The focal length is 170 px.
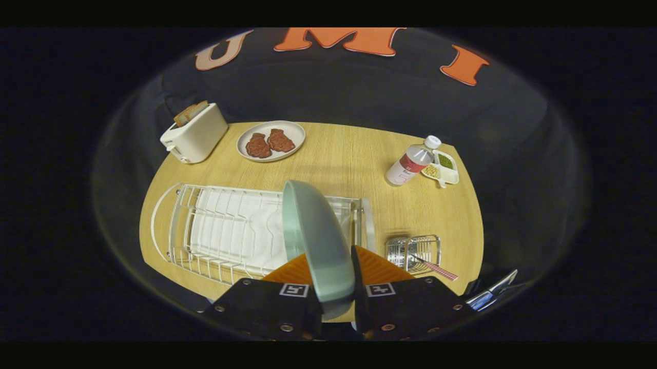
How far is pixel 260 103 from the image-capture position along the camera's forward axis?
456 millimetres

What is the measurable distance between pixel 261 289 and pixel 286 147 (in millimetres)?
407

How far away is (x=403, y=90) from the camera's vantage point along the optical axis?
1.225 feet

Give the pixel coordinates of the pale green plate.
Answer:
(315,241)

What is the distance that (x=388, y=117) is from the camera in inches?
18.99

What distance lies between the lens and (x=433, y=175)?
428mm

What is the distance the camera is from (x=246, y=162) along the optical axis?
40.6 cm

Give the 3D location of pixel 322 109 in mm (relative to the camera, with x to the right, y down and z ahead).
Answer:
(-34, -302, 481)

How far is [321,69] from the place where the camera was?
341 mm

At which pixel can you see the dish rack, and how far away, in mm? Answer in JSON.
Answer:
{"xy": [226, 230], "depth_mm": 318}

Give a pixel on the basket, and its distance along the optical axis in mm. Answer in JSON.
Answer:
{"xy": [413, 251], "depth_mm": 308}

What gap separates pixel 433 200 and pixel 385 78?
1.348ft

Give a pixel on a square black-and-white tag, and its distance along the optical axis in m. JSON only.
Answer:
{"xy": [293, 290], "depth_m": 0.072}

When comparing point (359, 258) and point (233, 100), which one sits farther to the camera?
point (233, 100)

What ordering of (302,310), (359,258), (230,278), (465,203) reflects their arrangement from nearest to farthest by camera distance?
(302,310)
(359,258)
(230,278)
(465,203)

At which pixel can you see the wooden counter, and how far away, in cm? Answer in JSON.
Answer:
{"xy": [349, 159], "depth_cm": 44.1}

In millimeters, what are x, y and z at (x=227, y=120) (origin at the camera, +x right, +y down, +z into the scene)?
(-415, -321, 510)

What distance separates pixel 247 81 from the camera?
36.3 cm

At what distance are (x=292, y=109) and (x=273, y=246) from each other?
473mm

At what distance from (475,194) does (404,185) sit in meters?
0.308

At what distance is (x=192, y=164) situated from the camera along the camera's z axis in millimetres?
387

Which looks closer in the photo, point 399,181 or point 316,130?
point 399,181
